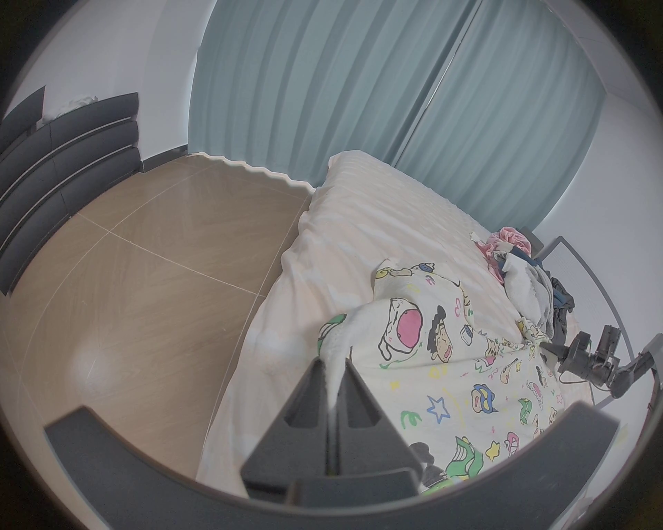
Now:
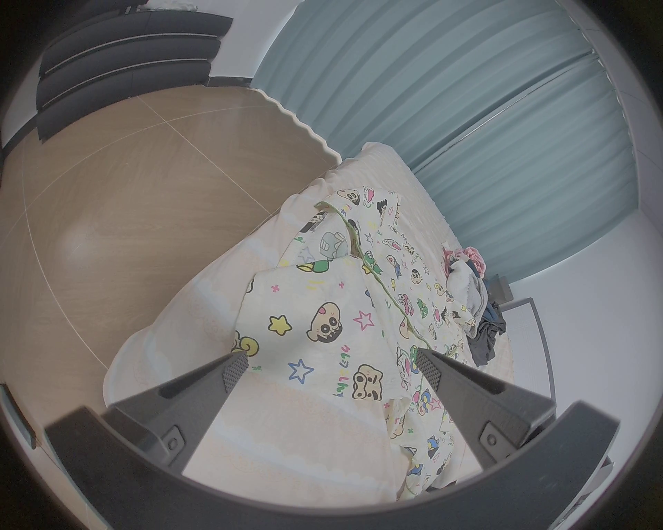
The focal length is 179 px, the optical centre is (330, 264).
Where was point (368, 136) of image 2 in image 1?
[330, 149]
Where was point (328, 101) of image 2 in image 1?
[271, 133]
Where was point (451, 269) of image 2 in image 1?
[503, 272]
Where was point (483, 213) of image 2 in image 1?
[481, 174]
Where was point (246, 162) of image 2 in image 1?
[206, 240]
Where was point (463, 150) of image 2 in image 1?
[433, 118]
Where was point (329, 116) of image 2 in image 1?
[279, 146]
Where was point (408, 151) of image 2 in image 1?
[378, 145]
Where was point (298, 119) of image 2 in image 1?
[250, 165]
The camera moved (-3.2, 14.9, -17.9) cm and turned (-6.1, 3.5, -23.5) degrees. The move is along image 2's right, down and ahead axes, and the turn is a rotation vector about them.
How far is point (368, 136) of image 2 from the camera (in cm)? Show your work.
In image 1: (330, 149)
Lens distortion: too large to triangulate
Depth ≈ 122.9 cm
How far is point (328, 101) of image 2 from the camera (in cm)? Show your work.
In image 1: (271, 133)
Lens distortion: too large to triangulate
Depth ≈ 112.8 cm
